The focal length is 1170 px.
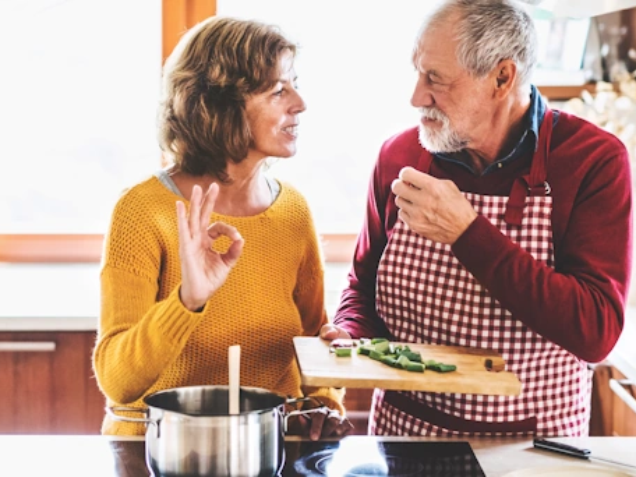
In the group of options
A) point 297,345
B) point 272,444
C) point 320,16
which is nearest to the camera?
point 272,444

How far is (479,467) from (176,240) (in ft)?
1.98

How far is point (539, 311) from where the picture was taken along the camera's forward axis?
1.76 m

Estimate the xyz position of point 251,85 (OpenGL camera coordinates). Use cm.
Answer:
(-11, 25, -190)

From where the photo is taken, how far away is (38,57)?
11.5 feet

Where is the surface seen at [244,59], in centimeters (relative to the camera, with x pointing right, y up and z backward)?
(-12, 29, -189)

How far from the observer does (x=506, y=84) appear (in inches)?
75.9

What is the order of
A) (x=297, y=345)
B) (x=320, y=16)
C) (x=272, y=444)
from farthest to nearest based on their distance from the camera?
(x=320, y=16) > (x=297, y=345) > (x=272, y=444)

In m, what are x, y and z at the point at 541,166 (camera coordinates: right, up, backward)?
(0.36, 0.12, -1.91)

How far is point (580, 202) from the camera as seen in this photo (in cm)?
189

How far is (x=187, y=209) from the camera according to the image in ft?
6.13

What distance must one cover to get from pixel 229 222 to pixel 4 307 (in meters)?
1.13

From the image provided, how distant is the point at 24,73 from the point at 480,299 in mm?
2037

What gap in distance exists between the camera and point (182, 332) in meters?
1.64

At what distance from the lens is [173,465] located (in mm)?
1348

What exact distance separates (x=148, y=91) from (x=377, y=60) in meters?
0.70

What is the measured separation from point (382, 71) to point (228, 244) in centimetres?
169

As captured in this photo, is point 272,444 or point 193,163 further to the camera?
point 193,163

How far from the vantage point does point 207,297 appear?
1.66 m

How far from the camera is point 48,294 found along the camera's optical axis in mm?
3023

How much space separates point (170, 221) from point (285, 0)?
1786 millimetres

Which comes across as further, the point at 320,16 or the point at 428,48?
the point at 320,16

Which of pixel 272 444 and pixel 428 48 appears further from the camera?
pixel 428 48
